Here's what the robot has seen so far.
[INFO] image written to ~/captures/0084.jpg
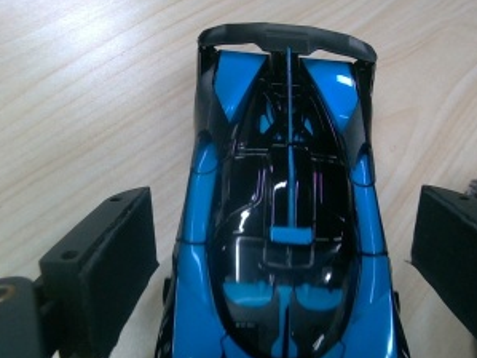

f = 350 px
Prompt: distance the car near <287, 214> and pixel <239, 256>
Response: 0.7 inches or so.

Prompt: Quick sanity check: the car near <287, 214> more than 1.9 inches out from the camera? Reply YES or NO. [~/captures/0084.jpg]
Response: YES.

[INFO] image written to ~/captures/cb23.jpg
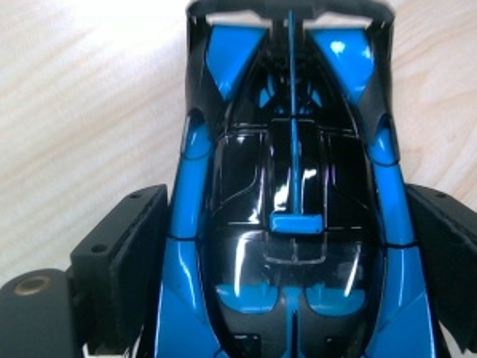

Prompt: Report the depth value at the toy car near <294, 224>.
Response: The camera is 3.2 inches from the toy car near <294, 224>.

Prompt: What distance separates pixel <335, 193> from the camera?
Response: 3.2 inches from the camera.

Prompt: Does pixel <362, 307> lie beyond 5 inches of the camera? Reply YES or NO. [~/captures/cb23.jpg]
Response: NO.

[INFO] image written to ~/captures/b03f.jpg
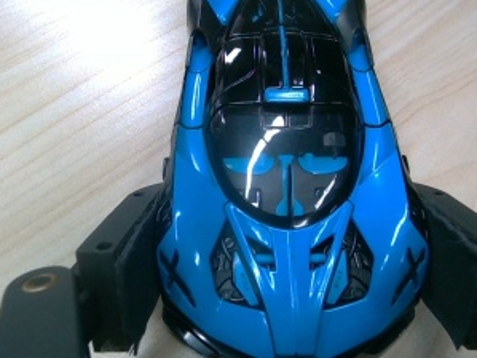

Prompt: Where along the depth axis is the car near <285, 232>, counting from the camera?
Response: Around 2.8 inches.

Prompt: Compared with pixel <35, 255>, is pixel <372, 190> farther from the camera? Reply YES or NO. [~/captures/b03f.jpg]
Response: NO.

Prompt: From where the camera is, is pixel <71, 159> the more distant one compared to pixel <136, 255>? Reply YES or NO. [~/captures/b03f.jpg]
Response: YES.

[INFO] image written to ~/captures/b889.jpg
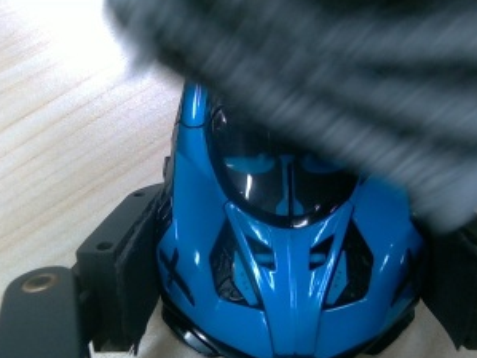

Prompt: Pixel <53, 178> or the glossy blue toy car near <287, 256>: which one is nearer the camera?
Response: Closer: the glossy blue toy car near <287, 256>

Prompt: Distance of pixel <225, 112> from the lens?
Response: Roughly 3.4 inches.

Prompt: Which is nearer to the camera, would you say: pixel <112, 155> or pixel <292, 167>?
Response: Should be pixel <292, 167>.

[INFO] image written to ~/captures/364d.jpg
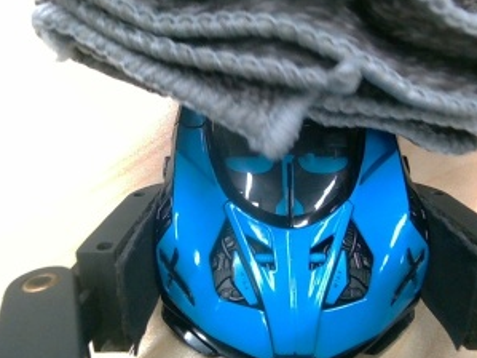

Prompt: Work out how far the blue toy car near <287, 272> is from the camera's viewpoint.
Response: It's about 2.8 inches away.

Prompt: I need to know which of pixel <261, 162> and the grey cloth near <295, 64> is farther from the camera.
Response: Pixel <261, 162> is farther.

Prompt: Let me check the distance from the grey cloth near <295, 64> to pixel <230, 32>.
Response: Roughly 0.6 inches.

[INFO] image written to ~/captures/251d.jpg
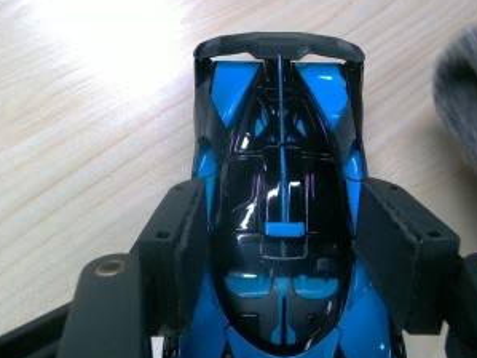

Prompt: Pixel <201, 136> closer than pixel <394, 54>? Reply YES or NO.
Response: YES.

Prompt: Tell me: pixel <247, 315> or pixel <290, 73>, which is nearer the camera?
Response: Pixel <247, 315>, I think.

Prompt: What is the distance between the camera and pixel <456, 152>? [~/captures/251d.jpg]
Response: 6.1 inches or so.

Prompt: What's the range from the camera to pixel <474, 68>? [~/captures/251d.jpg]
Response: I'd say 4.7 inches.

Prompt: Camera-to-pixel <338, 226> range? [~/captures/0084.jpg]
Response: Around 4.0 inches.

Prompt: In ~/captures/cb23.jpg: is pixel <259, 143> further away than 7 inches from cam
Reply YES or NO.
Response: NO.

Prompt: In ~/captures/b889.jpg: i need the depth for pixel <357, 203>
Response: 3.0 inches.

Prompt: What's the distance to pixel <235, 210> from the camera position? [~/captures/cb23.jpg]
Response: About 3.3 inches from the camera.

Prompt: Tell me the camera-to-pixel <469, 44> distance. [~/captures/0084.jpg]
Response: It's 7.5 inches away.

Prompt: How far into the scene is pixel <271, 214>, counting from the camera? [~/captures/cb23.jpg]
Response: Maybe 3.2 inches.

